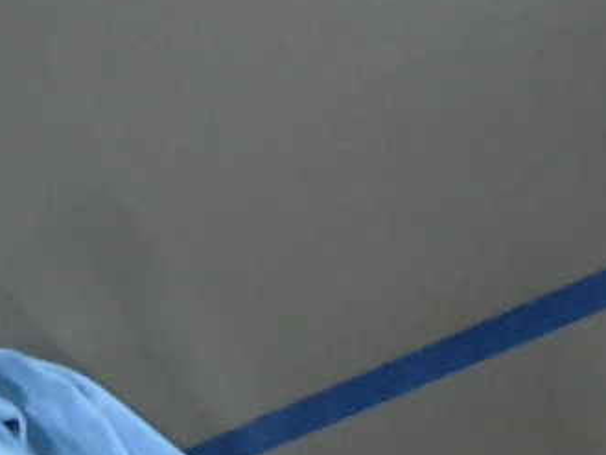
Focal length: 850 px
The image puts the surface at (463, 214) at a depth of 241 mm.
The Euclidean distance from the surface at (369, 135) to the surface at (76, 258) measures 99 mm.
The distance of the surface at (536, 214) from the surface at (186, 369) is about 111 mm.
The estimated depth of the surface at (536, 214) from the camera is 237 mm.
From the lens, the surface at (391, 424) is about 247 mm away.
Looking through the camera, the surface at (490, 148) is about 238 mm away.
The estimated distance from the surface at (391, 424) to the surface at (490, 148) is 83 mm.
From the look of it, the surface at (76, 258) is 265 mm from the camera.
